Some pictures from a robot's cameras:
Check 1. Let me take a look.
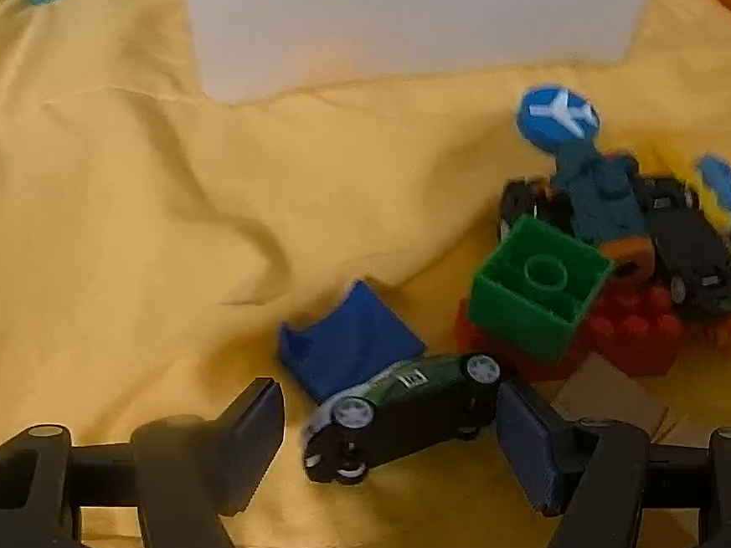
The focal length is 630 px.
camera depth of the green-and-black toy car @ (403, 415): 0.158 metres
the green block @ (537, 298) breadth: 0.032 metres
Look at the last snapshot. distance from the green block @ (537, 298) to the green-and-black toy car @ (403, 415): 0.048 metres
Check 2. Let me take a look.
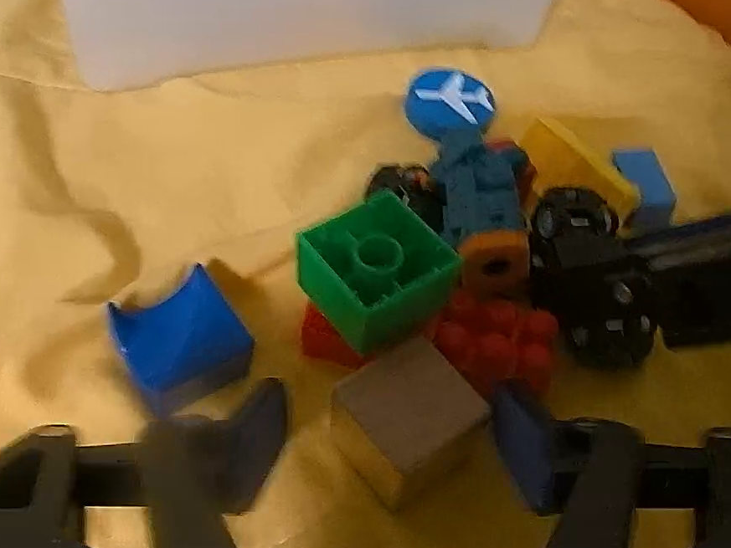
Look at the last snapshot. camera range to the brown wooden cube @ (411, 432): 0.142 metres
